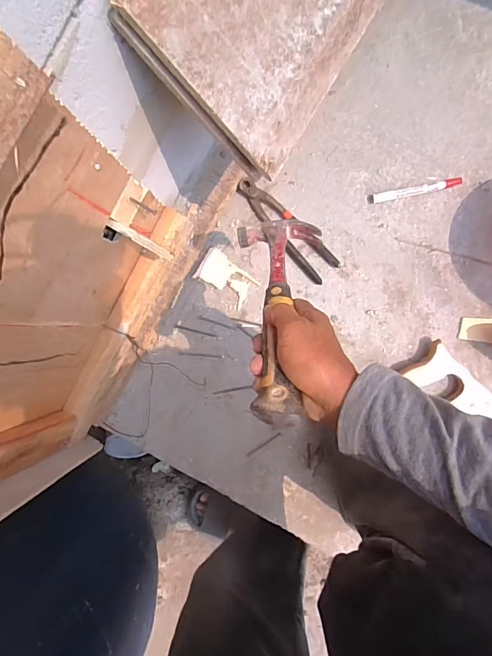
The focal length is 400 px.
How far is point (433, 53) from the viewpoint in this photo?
71.4cm

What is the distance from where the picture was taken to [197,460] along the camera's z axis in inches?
28.76

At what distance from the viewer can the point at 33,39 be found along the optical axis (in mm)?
292

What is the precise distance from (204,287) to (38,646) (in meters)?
0.55

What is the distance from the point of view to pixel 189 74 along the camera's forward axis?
362mm

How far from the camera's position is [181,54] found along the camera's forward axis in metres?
0.35

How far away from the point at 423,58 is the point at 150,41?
1.960 feet

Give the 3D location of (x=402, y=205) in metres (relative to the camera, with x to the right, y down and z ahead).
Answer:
(0.276, -0.217, 0.713)

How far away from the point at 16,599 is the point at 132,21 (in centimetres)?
66.4

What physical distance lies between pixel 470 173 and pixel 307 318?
22.10 inches

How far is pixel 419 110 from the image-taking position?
0.72 m

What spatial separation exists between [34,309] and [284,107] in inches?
13.66

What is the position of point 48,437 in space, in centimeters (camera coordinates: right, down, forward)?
(-28.0, 15.6, 57.2)

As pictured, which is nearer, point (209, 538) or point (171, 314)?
point (171, 314)

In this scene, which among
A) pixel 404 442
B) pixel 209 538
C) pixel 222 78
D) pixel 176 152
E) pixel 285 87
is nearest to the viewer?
pixel 404 442

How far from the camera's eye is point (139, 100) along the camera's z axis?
17.58 inches

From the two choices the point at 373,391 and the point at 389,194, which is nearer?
the point at 373,391

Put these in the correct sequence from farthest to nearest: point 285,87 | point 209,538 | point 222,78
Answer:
1. point 209,538
2. point 285,87
3. point 222,78

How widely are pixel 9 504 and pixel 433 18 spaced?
1003 mm

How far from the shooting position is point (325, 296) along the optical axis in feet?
2.37

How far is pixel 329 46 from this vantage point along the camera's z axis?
0.45 m

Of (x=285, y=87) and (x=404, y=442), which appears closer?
(x=404, y=442)

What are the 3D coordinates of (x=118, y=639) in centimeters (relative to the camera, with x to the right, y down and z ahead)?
(-20.2, 49.3, 63.7)
